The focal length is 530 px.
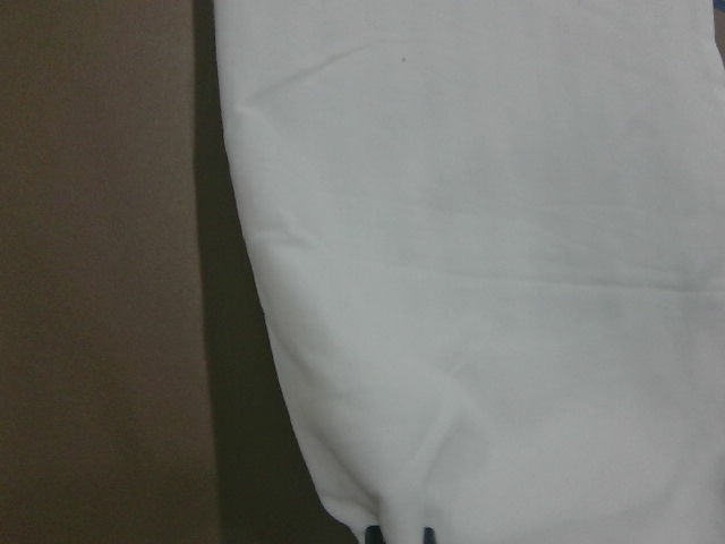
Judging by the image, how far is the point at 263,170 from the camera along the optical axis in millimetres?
177

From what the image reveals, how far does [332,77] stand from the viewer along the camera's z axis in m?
0.202

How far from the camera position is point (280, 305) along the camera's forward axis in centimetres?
16.5

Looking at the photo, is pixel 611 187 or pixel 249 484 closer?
pixel 249 484

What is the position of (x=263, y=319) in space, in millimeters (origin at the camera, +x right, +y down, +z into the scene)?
(-33, 14, 173)

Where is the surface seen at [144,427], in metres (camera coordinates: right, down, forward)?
(-0.062, 0.044, 0.150)

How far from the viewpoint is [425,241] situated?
0.207 m

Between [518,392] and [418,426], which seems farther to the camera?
[518,392]

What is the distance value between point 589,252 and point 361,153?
124 millimetres

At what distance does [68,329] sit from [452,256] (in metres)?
0.137

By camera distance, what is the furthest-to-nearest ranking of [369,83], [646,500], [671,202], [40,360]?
[671,202] > [646,500] > [369,83] > [40,360]

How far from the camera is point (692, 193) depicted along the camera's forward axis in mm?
304

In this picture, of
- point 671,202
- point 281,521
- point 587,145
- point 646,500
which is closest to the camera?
point 281,521

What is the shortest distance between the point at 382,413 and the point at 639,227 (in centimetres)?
19.0

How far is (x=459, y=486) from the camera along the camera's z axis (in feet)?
0.609

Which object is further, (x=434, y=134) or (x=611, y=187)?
(x=611, y=187)

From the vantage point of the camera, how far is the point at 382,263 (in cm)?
19.5

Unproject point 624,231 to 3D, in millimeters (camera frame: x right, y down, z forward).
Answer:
(132, -22, 266)

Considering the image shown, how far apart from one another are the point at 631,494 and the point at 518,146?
163mm

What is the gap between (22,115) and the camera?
0.152 m

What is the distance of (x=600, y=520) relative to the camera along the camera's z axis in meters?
0.221

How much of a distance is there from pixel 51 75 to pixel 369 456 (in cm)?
14.8

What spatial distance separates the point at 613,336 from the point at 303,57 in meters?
0.184
